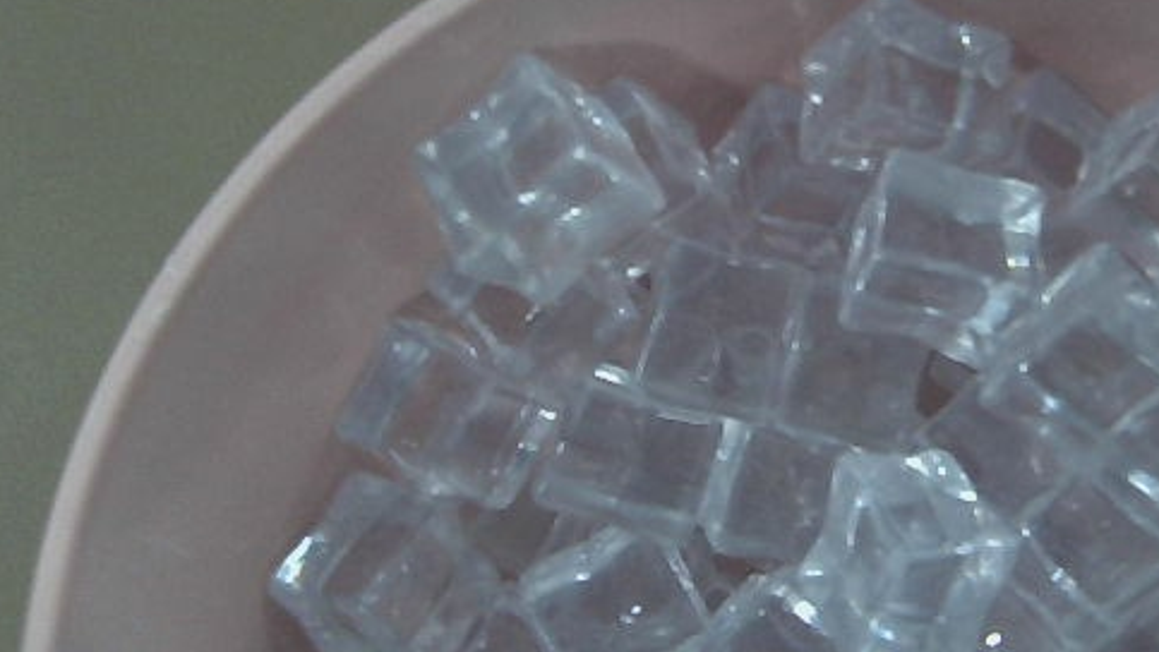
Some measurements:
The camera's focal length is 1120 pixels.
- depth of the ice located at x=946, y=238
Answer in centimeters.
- Looks like 16.3 centimeters.
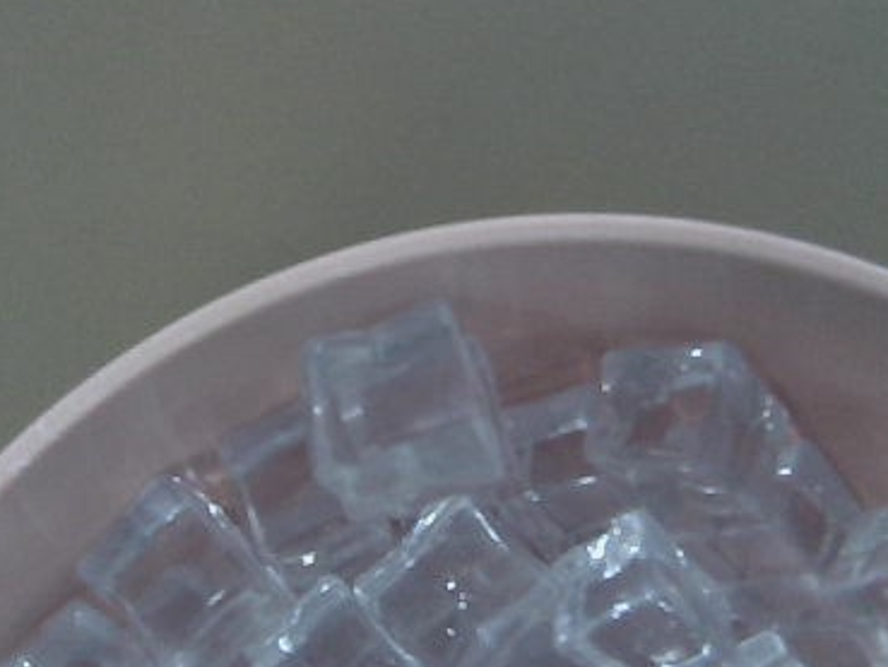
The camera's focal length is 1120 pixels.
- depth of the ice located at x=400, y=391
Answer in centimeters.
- Looks like 15.4 centimeters.
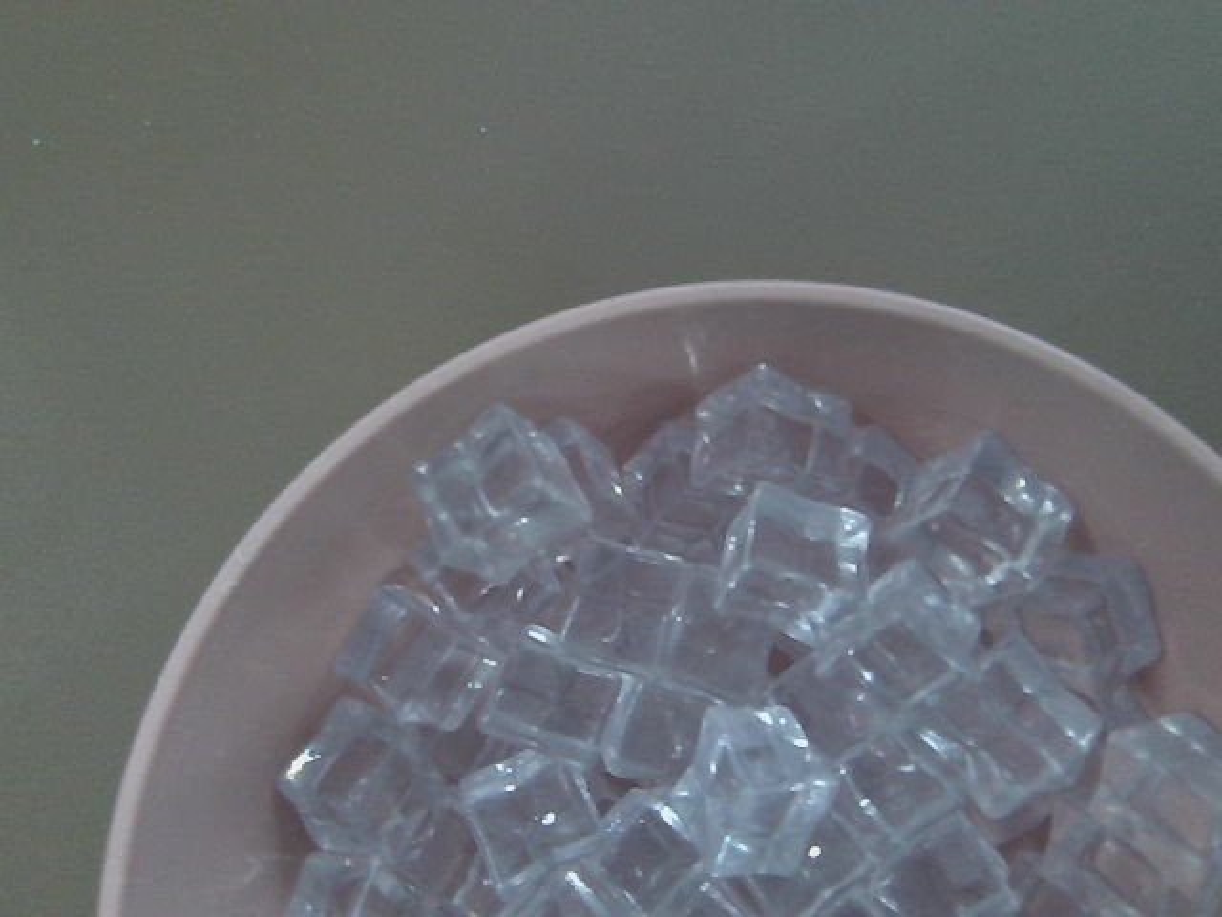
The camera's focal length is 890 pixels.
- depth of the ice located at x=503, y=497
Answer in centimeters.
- Looks like 15.9 centimeters.
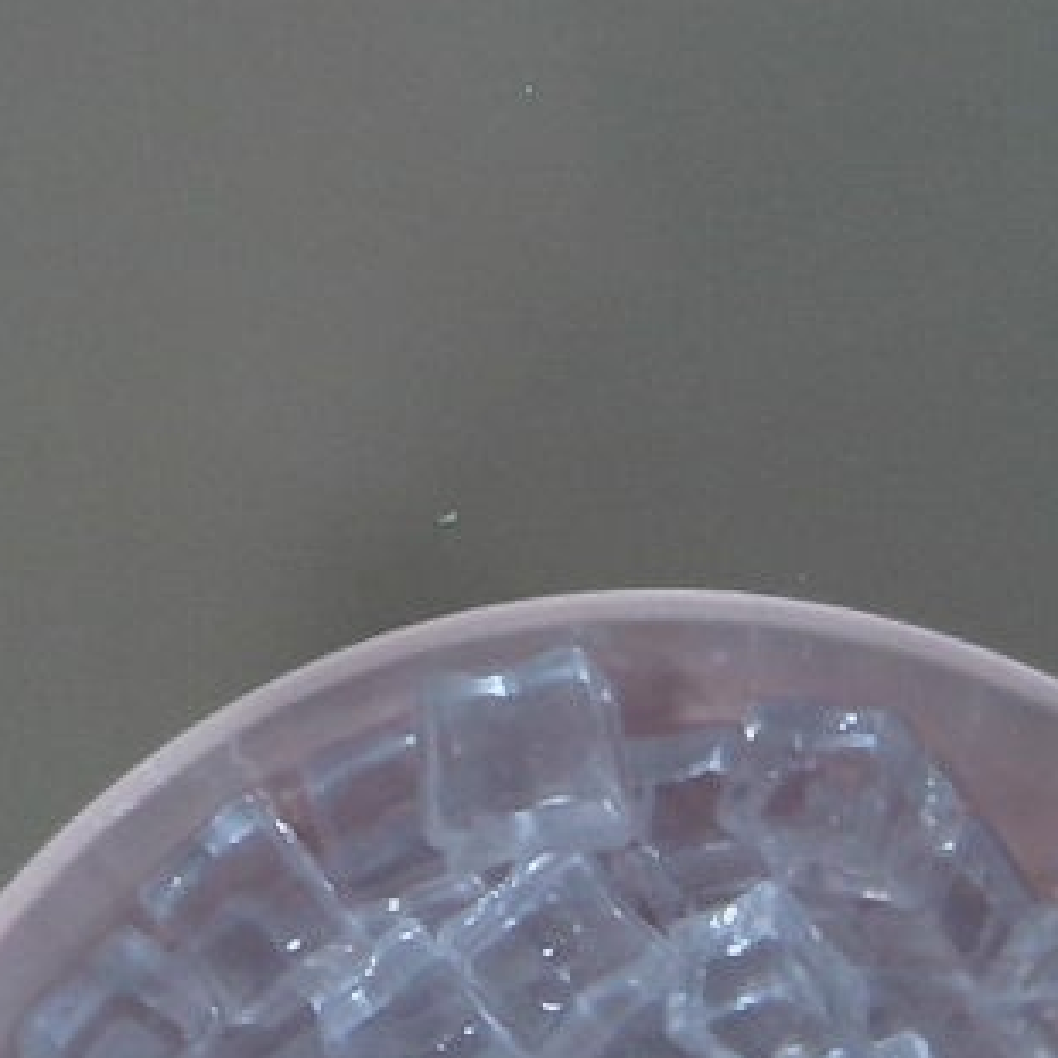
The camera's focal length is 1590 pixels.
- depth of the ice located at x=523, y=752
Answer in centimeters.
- Looks like 19.5 centimeters.
